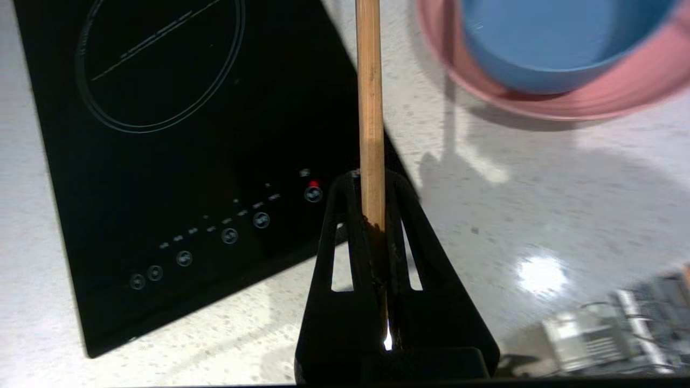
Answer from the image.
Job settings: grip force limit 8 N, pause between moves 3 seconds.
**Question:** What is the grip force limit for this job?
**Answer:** 8 N

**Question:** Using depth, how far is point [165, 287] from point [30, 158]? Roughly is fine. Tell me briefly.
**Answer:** Straight line: 24 cm.

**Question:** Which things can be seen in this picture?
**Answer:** A black cooktop, a wooden stick, a blue dish, a pink dish, a black gripper, a speckled countertop and a blurry greyish object at the lower right.

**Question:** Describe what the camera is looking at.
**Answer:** The camera looks down on a pale speckled countertop with a flat black cooktop on the left and a blue and a pink dish at the upper right. A black gripper reaches in from the bottom, with a long wooden stick lined up along its middle. Something with metal or grey parts is partly visible and blurry at the lower right.

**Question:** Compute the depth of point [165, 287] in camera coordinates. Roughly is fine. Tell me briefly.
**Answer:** Depth: 30 cm.

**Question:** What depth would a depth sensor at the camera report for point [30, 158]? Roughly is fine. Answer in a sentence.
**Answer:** I'd estimate 38 cm.

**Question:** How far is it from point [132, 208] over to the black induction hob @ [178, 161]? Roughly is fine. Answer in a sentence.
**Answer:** I get 6 cm.

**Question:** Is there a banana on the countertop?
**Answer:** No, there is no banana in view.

